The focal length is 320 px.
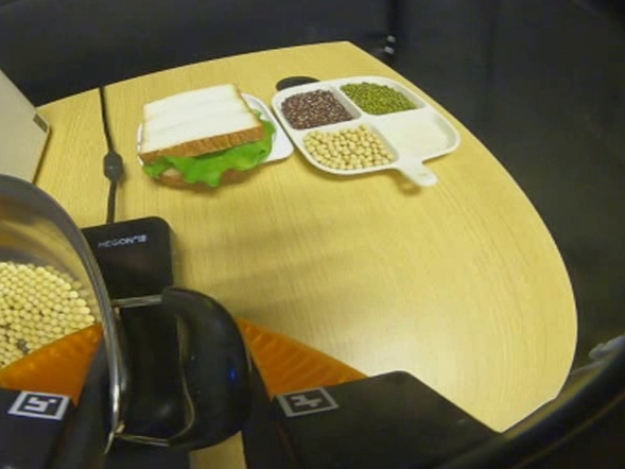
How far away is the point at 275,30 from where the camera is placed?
501 mm

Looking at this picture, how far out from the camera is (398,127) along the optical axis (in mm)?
285

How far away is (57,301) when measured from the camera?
13.9cm

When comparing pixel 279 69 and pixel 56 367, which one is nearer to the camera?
pixel 56 367

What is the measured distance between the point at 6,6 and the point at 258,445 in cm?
66.7

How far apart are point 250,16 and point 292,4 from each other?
3.71 inches

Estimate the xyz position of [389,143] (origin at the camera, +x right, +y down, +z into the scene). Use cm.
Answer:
(7.7, -8.5, 26.7)

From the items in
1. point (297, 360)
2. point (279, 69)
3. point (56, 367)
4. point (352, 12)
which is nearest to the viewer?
point (56, 367)

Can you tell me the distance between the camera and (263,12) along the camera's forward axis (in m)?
0.456

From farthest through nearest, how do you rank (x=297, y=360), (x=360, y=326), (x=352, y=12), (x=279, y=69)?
1. (x=352, y=12)
2. (x=279, y=69)
3. (x=360, y=326)
4. (x=297, y=360)

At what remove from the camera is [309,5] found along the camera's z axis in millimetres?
475

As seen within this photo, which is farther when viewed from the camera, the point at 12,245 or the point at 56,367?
the point at 12,245

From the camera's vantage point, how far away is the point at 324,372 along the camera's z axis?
100mm

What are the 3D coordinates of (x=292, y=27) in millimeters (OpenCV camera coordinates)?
(17, -450, 508)

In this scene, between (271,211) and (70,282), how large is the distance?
0.146 metres

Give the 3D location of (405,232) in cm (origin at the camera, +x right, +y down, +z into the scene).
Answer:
(7.3, 0.0, 22.9)

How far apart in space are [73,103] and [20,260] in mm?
310

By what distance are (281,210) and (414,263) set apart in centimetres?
10.9

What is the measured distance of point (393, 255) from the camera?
0.218 metres

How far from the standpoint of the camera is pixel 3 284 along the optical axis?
0.131m

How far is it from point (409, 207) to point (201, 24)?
0.501 m

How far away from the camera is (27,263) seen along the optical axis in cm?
14.5
